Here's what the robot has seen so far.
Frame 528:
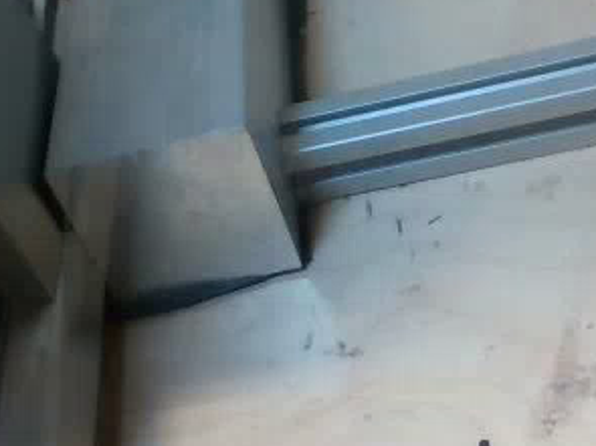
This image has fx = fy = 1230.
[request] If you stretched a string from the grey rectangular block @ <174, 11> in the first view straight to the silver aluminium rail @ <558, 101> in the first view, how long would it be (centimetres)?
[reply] Roughly 15.2 cm.
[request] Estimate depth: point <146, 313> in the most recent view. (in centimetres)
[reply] It's 49.0 cm away.
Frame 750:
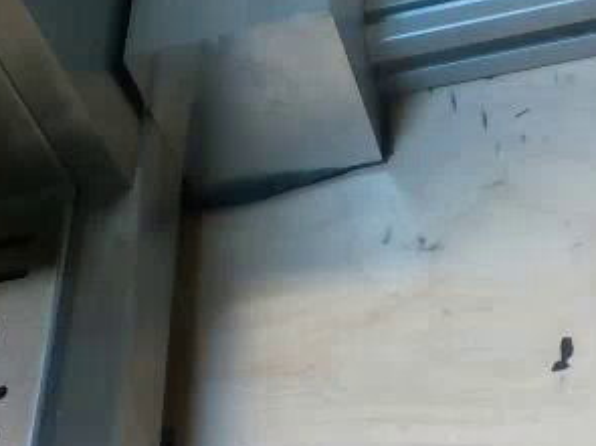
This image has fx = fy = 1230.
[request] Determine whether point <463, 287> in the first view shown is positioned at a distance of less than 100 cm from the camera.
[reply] yes
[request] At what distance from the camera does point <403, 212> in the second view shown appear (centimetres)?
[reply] Maybe 45.8 cm.
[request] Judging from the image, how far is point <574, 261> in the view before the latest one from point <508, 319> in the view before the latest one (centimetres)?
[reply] Roughly 3.4 cm in a straight line.
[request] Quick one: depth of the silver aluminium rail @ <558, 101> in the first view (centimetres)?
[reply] I'd estimate 47.5 cm.
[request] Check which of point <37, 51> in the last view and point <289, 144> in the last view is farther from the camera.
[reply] point <289, 144> in the last view
